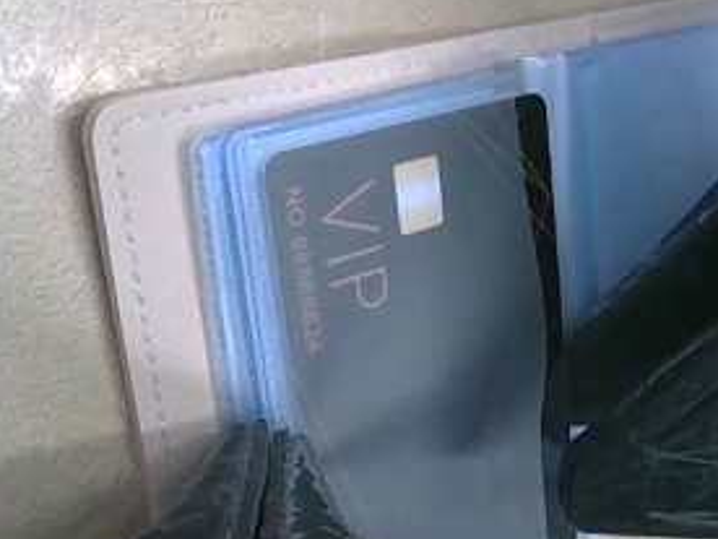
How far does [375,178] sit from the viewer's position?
0.526 ft

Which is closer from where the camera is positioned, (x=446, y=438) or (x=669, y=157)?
(x=446, y=438)

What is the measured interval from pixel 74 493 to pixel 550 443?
92 millimetres

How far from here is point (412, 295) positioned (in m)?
0.166

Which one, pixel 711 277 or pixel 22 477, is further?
pixel 711 277

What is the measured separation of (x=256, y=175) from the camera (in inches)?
5.81

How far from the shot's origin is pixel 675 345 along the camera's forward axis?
18.0cm

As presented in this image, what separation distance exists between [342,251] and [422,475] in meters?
0.042

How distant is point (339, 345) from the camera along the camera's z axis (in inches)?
6.23

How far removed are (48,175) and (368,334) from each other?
57mm

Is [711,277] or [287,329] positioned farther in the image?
[711,277]

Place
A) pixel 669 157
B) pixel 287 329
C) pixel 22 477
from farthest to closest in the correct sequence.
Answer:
pixel 669 157 → pixel 287 329 → pixel 22 477

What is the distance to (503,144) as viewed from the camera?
0.178m

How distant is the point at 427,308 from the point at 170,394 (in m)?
0.047

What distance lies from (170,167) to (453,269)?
0.177ft

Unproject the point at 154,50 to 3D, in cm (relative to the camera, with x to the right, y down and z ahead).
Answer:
(-2.8, -3.0, 13.7)

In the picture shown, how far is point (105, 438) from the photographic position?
13.9cm

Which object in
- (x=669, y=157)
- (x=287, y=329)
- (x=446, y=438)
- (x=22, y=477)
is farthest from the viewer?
(x=669, y=157)

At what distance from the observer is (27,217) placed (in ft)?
0.422

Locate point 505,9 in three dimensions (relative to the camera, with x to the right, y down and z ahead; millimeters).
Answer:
(26, -45, 179)

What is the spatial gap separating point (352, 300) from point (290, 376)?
0.016 m

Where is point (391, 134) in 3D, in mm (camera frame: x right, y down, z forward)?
(5, -21, 163)

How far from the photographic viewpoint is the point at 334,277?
0.157m
